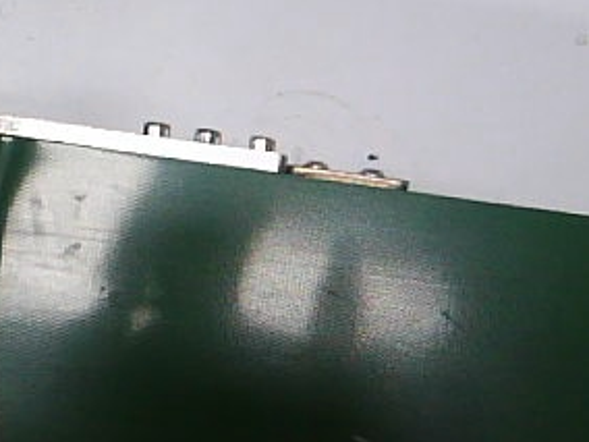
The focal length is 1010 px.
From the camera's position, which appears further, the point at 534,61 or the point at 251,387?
the point at 534,61

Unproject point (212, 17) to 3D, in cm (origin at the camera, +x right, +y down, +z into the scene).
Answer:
(-2.7, -6.7, 33.0)

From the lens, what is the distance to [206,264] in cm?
26.0

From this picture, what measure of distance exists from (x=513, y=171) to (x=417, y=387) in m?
0.102

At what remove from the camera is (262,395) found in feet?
0.852

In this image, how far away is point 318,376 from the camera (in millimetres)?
261

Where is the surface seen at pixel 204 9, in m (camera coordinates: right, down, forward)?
(-0.030, -0.069, 0.330)

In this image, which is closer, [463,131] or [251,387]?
[251,387]

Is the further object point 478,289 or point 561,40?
point 561,40

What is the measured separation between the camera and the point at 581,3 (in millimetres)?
342

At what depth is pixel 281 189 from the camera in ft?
0.858

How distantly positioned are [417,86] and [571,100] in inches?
2.07

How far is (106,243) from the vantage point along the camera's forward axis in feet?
0.845

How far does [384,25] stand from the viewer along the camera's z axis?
1.099 ft

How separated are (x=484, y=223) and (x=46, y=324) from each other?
114 mm

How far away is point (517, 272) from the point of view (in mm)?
266

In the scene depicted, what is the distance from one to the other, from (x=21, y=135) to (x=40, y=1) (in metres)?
0.087

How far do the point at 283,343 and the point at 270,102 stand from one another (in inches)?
3.87

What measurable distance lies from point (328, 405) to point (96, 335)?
0.200ft

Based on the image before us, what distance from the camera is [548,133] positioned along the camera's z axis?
33.7 cm

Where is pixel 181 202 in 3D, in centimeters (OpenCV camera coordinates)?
(-2.9, -0.5, 25.9)
